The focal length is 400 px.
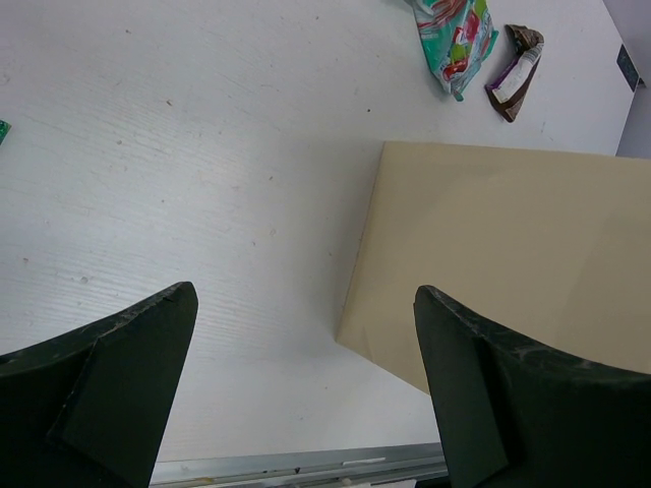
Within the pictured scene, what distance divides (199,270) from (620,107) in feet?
2.631

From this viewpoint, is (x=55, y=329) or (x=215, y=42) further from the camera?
(x=215, y=42)

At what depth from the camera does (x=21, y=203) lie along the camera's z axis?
235mm

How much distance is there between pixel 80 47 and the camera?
0.782 feet

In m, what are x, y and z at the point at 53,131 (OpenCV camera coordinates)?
(-0.159, -0.070, 0.238)

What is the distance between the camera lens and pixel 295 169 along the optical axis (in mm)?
341

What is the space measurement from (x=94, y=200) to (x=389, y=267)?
23.5 cm

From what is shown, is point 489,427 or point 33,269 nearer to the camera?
point 489,427

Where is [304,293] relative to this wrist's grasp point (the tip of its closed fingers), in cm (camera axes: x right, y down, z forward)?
(-0.7, 2.5, 22.0)

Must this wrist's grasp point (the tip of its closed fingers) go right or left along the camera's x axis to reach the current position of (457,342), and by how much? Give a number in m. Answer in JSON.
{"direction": "right", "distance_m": 0.042}

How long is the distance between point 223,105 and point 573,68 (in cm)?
55.8

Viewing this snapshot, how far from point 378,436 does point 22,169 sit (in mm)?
436

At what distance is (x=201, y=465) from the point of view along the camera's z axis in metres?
0.340

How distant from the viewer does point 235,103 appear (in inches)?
11.82

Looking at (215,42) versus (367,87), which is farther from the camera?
(367,87)

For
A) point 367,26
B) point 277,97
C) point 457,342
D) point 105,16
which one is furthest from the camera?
point 367,26

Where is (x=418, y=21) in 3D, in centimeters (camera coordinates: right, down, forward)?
(9.9, -22.2, 39.0)

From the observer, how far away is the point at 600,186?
0.227 meters

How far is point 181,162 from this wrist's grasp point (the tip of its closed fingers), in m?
0.182

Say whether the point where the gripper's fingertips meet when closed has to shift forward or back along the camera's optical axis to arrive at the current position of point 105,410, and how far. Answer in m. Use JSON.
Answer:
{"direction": "back", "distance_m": 0.060}

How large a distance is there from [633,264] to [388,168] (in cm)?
22.1

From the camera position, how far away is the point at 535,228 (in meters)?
0.253

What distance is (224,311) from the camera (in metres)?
0.326

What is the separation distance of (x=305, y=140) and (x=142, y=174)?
136 millimetres

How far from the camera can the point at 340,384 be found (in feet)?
1.368

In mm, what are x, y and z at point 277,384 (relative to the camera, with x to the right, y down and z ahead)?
(-38, 127, 370)

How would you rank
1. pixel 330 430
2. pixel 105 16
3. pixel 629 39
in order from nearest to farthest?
pixel 105 16 < pixel 330 430 < pixel 629 39
